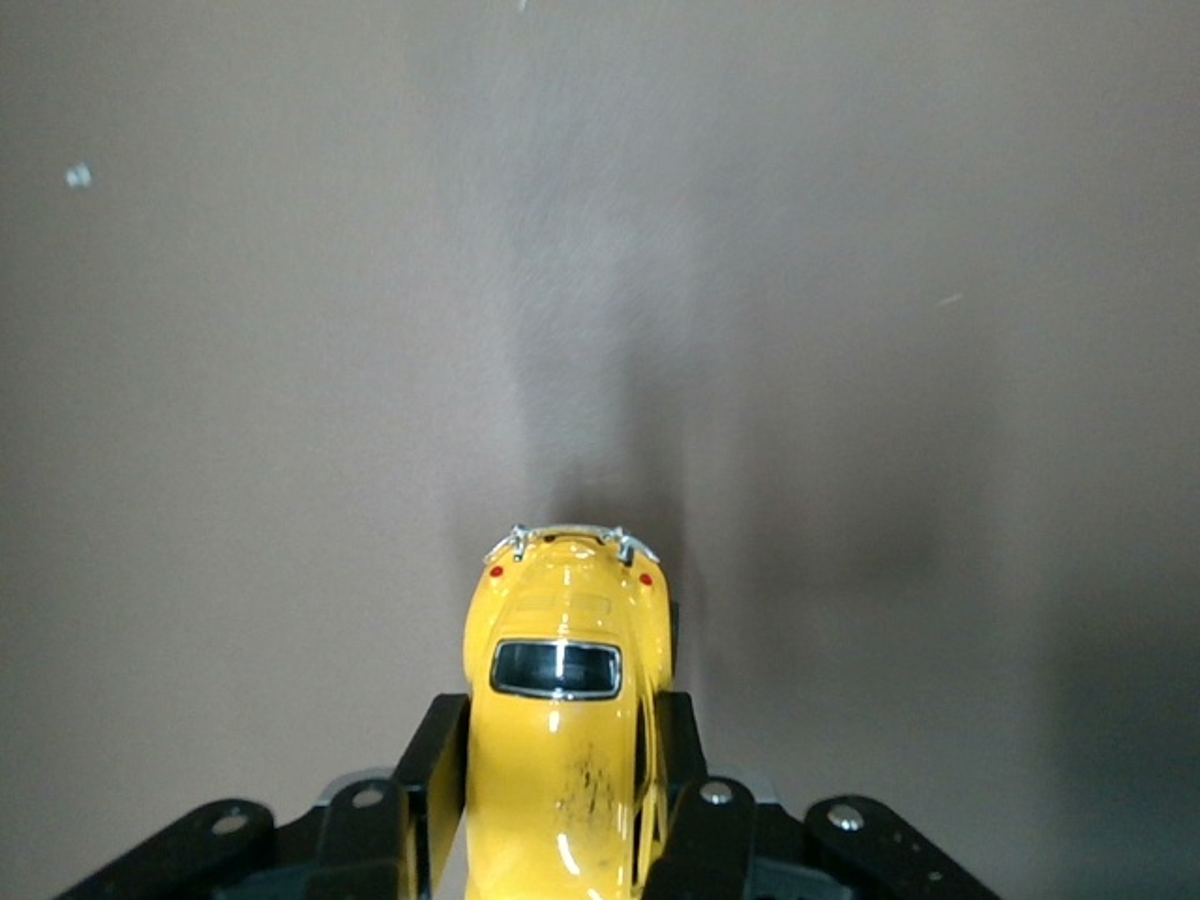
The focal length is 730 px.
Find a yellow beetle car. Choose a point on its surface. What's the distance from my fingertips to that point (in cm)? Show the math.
Where the fingertips would meet: pixel (560, 732), depth ~ 16.4 cm
Yellow beetle car: pixel (563, 655), depth ~ 14.2 cm
Ahead = object depth - fingertip depth = 14.2 - 16.4 = -2.2 cm
Right of the fingertips ~ 0.2 cm
Down from the fingertips ~ -2.4 cm
Distance = sqrt(ahead**2 + right**2 + down**2) = sqrt((-2.2)**2 + 0.2**2 + (-2.4)**2) = 3.3 cm
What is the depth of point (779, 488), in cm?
20.9
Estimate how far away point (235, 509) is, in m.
0.23
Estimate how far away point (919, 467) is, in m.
0.20
